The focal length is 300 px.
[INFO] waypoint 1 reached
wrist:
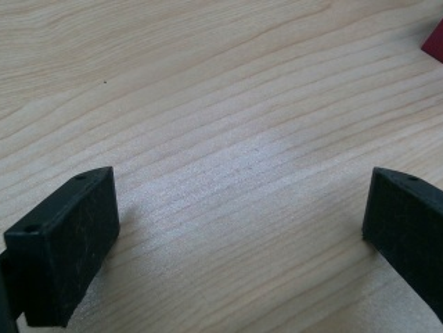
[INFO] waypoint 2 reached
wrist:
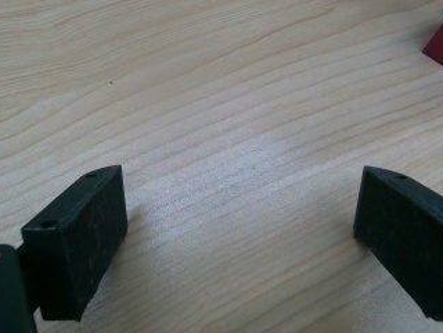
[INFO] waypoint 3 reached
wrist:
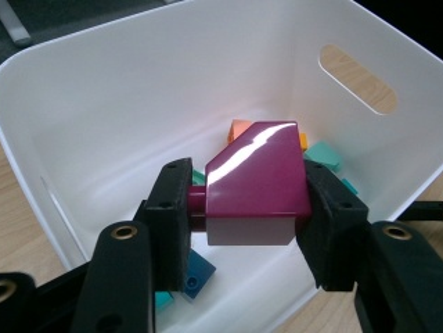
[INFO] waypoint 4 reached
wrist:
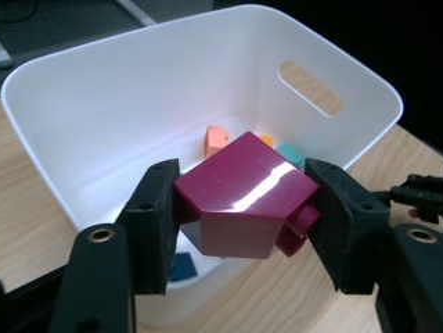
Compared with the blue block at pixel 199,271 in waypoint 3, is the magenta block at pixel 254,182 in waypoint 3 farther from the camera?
No.
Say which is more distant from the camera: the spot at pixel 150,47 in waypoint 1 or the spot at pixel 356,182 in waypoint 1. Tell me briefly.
The spot at pixel 150,47 in waypoint 1, by depth.
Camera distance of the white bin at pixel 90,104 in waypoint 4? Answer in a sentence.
The white bin at pixel 90,104 in waypoint 4 sits about 9.6 in away.
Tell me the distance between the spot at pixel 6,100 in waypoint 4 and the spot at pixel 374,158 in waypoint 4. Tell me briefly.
Roughly 16.4 in.
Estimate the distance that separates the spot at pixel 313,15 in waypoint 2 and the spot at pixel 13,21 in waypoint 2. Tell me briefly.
Estimated: 6.1 in.
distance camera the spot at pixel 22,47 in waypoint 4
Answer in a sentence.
Its depth is about 54.1 in.
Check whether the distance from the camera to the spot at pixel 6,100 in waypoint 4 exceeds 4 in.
Yes.
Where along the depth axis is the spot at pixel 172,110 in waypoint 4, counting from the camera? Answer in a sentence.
It's 12.7 in away.
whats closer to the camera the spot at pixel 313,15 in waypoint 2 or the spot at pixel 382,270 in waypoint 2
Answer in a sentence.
The spot at pixel 382,270 in waypoint 2 is closer.
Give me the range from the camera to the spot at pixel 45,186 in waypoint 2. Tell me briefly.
Maybe 4.2 in.
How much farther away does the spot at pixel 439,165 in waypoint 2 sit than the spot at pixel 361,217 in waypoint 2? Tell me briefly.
By about 0.9 in.
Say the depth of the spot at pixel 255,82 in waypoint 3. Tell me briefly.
About 12.7 in.
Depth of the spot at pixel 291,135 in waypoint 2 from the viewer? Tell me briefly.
4.8 in, roughly.
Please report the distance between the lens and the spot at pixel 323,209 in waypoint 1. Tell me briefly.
4.1 in from the camera.
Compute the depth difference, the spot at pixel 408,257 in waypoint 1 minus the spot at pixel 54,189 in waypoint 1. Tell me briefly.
Roughly -1.3 in.
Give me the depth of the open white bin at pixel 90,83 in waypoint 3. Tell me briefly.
Maybe 7.7 in.
